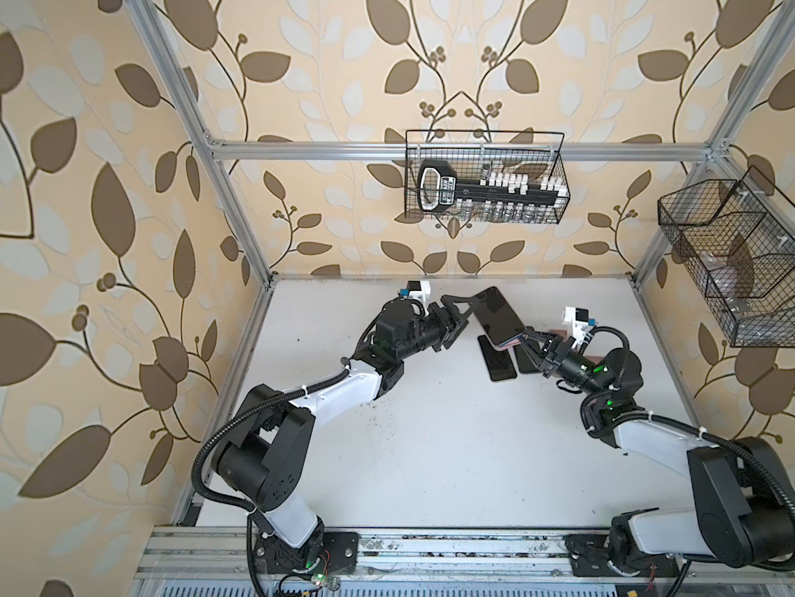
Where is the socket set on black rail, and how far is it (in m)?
(497, 193), 0.838 m
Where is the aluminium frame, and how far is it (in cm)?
(484, 565), 74.4 cm
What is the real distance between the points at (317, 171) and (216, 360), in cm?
53.7
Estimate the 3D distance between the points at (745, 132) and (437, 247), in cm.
76.5
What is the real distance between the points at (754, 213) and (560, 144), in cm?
41.2
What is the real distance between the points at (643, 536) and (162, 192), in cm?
109.0
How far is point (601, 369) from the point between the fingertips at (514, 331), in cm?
18.4
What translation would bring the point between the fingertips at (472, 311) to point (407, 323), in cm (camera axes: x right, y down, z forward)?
-12.7, 2.3, -14.5
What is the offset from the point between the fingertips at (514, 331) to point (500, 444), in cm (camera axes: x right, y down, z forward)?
-0.9, 26.2, 11.6
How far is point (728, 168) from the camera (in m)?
0.867
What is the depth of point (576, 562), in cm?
74.5
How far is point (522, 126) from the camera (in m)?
0.902
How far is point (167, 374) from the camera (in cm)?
82.0
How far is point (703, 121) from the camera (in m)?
0.888
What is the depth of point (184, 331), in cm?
87.2
